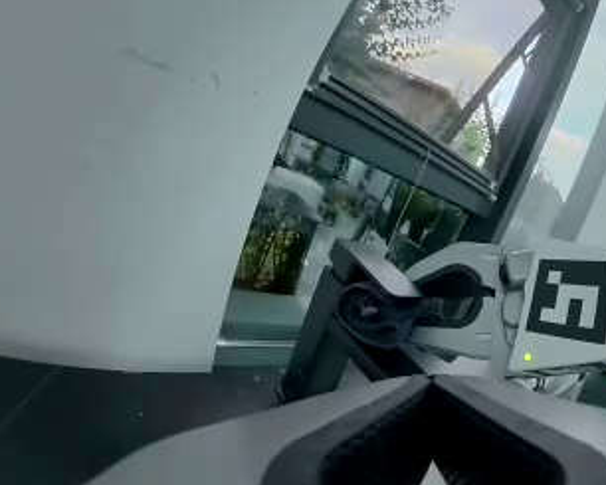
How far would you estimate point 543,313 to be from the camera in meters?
0.139

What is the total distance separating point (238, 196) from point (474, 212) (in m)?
0.775

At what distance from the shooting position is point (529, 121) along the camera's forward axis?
0.729 m

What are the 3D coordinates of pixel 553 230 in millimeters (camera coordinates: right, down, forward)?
(1400, -62, 1302)

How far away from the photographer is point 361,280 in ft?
0.841

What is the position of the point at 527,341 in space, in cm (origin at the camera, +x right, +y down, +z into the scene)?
(13.1, 6.5, 14.2)

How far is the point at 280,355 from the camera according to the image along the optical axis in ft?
2.643

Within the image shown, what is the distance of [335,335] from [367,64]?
0.579 meters

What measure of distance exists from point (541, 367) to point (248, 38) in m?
0.330

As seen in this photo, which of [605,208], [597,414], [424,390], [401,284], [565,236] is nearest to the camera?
[597,414]

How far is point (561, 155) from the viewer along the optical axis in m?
1.039

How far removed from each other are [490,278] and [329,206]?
0.586 metres

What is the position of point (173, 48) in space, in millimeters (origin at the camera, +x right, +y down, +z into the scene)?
(-114, -149, 227)

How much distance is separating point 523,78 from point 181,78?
101.3 cm

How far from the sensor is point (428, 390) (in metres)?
0.095

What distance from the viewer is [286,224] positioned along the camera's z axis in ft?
2.528

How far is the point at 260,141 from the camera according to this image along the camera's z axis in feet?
0.925

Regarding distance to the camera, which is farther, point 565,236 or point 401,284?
point 565,236

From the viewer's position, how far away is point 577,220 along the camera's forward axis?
1.230 metres

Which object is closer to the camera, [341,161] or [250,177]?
[250,177]

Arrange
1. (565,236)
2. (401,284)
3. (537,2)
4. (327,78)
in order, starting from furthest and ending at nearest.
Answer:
(565,236) > (537,2) > (327,78) > (401,284)

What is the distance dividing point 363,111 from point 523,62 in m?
0.672

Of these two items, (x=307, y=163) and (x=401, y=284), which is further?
(x=307, y=163)
